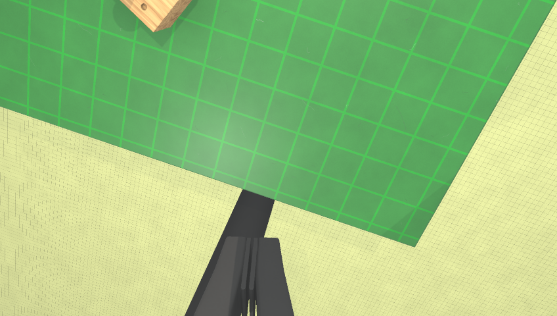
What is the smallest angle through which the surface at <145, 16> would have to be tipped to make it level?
About 0°.
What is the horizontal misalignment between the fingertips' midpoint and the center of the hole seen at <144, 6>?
About 15 centimetres.
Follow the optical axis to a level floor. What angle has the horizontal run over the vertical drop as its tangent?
About 26°.
